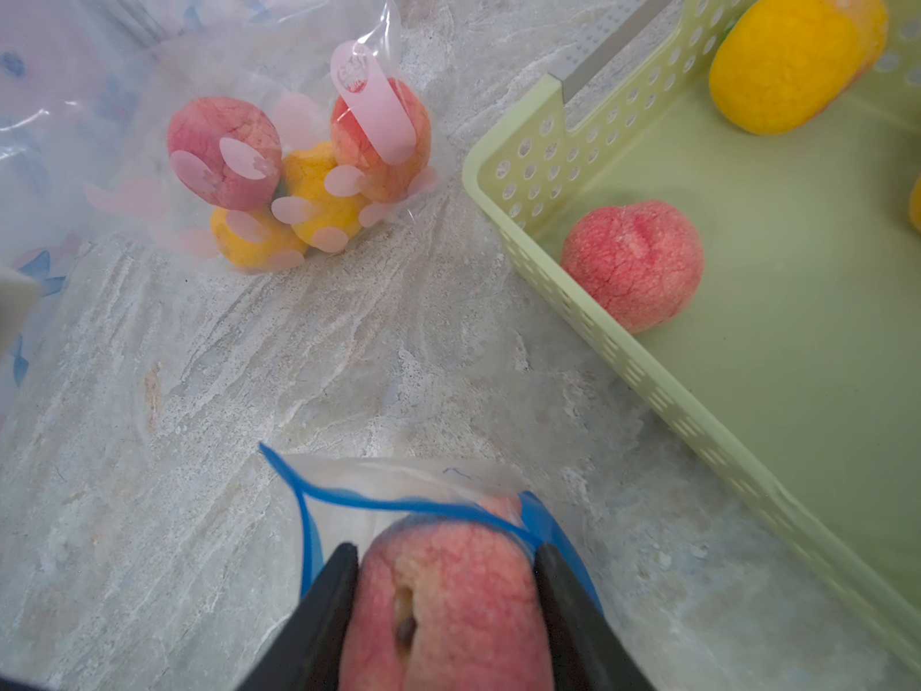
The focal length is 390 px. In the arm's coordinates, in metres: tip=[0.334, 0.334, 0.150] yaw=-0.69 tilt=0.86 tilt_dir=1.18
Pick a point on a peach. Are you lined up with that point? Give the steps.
Peach: at (447, 617)
Where the gripper would land if lowered straight down: (452, 566)
Error right in the picture ≈ 0.004 m
Error up in the picture ≈ -0.006 m
Picture right, in the arm's axes = (cos(yaw), sin(yaw)) = (cos(-0.69), sin(-0.69)) = (0.771, -0.637)
Picture up, in the arm's axes = (-sin(yaw), cos(yaw)) = (0.637, 0.771)
Move = error right × picture right + error up × picture up = 0.004 × (0.771, -0.637) + (-0.006) × (0.637, 0.771) = (-0.001, -0.007) m
New position = tip + move = (0.334, 0.334) + (-0.001, -0.007) = (0.333, 0.327) m
Distance to move = √((-0.001)² + (-0.007)²) = 0.007 m
Lined up (within 0.02 m)? 0.007 < 0.02, so yes
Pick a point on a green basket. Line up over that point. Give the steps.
Green basket: at (818, 389)
Where the gripper would land if lowered straight down: (452, 566)
Error right in the picture ≈ 0.146 m
Error up in the picture ≈ 0.063 m
Picture right, in the arm's axes = (cos(yaw), sin(yaw)) = (cos(-0.69), sin(-0.69)) = (0.771, -0.637)
Picture up, in the arm's axes = (-sin(yaw), cos(yaw)) = (0.637, 0.771)
Move = error right × picture right + error up × picture up = 0.146 × (0.771, -0.637) + 0.063 × (0.637, 0.771) = (0.153, -0.044) m
New position = tip + move = (0.334, 0.334) + (0.153, -0.044) = (0.487, 0.290) m
Distance to move = √(0.153² + (-0.044)²) = 0.159 m
Lined up to begin with (within 0.02 m)? 0.159 ≥ 0.02, so no
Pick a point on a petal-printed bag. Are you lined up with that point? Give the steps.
Petal-printed bag: at (292, 179)
Where the gripper would land if lowered straight down: (452, 566)
Error right in the picture ≈ -0.113 m
Error up in the picture ≈ 0.176 m
Picture right, in the arm's axes = (cos(yaw), sin(yaw)) = (cos(-0.69), sin(-0.69)) = (0.771, -0.637)
Picture up, in the arm's axes = (-sin(yaw), cos(yaw)) = (0.637, 0.771)
Move = error right × picture right + error up × picture up = -0.113 × (0.771, -0.637) + 0.176 × (0.637, 0.771) = (0.025, 0.208) m
New position = tip + move = (0.334, 0.334) + (0.025, 0.208) = (0.359, 0.542) m
Distance to move = √(0.025² + 0.208²) = 0.209 m
Lined up (within 0.02 m)? 0.209 ≥ 0.02, so no
